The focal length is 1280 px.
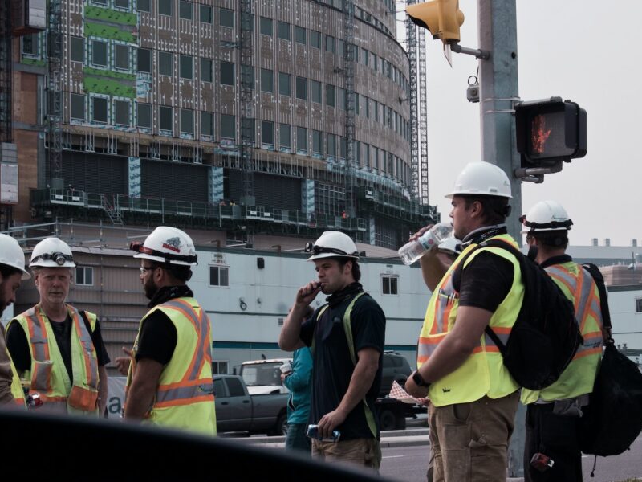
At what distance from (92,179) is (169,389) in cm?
6200

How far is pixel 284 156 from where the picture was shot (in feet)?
244

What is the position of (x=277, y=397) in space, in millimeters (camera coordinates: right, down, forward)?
(-1016, 3627, 29706)

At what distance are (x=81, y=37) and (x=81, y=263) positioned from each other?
2286 cm

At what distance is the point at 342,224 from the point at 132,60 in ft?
55.8

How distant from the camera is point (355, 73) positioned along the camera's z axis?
79920 mm

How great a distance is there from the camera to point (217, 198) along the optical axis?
71.3 m

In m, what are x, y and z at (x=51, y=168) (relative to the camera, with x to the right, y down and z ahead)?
(-13.60, -3.67, 64.41)

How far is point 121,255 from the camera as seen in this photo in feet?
156

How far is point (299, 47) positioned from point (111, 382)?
187ft

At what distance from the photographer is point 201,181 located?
7090cm

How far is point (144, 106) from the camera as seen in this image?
68.5m

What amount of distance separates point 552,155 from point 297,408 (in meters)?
2.48

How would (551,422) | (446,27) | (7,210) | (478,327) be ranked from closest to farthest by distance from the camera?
(478,327) → (551,422) → (446,27) → (7,210)

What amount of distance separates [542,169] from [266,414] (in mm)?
21174

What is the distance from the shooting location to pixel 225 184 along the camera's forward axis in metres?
72.1

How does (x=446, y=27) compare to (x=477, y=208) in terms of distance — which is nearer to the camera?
(x=477, y=208)

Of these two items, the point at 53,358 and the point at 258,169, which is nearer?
the point at 53,358

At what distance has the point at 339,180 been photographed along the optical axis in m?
78.9

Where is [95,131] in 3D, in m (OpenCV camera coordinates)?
(-11.74, -5.70, 66.32)

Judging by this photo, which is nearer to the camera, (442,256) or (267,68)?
(442,256)

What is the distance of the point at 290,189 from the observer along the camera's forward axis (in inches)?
2954

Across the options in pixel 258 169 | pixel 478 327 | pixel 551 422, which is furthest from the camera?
pixel 258 169
